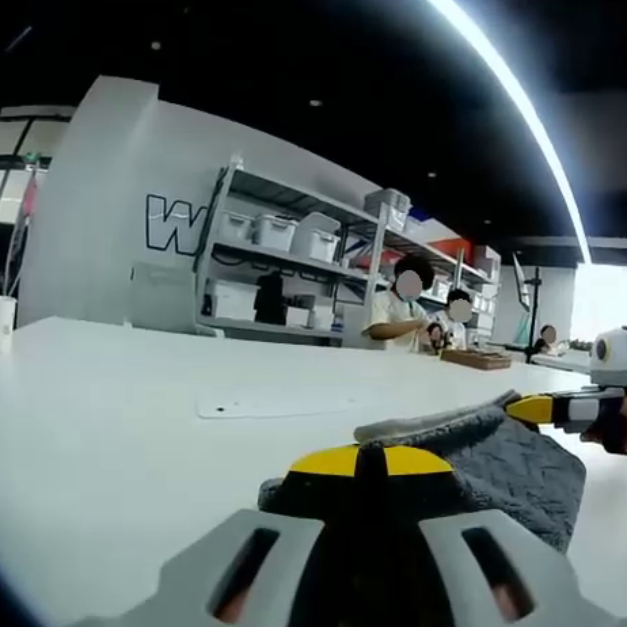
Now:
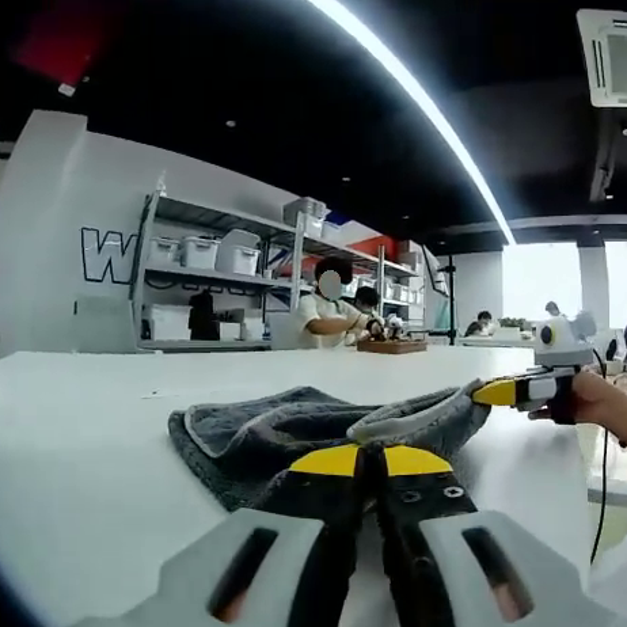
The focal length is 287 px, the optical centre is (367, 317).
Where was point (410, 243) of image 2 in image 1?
[487, 249]
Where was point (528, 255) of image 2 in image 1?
[602, 277]
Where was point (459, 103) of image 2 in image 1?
[554, 107]
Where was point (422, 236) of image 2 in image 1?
[500, 243]
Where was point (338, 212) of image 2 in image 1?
[419, 208]
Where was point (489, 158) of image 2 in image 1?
[576, 169]
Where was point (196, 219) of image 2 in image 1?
[273, 197]
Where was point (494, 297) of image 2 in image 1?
[564, 316]
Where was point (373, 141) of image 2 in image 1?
[463, 138]
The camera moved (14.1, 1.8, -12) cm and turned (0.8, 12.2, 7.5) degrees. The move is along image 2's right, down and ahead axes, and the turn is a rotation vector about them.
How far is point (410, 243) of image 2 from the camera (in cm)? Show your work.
Match in image 1: (487, 249)
Lens distortion: too large to triangulate
Depth ≈ 542.8 cm
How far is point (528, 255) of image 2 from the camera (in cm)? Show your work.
Match in image 1: (602, 277)
Lens distortion: too large to triangulate
Depth ≈ 517.7 cm
